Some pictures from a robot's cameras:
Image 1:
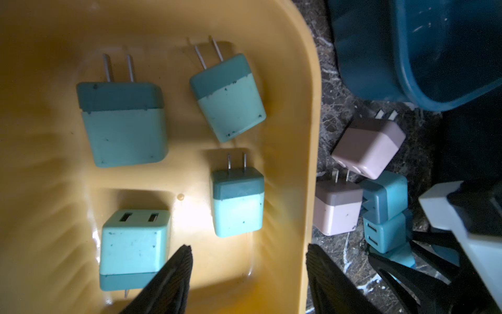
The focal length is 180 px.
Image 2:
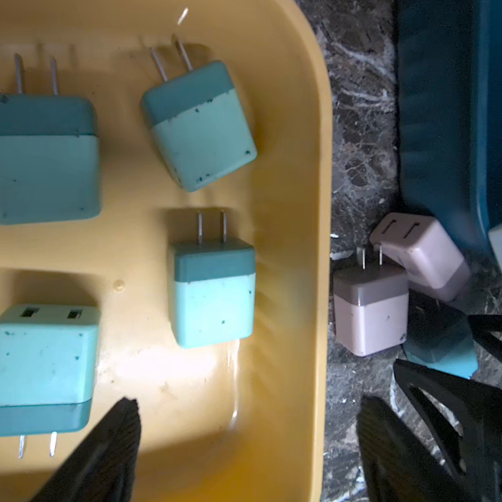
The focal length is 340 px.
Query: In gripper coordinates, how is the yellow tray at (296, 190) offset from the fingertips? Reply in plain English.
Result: For the jaws to reach the yellow tray at (296, 190), they need to travel 2.2 cm to the right, 3.3 cm up and 7.7 cm forward.
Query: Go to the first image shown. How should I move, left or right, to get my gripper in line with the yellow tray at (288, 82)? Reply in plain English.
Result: To center on the yellow tray at (288, 82), the arm must translate right.
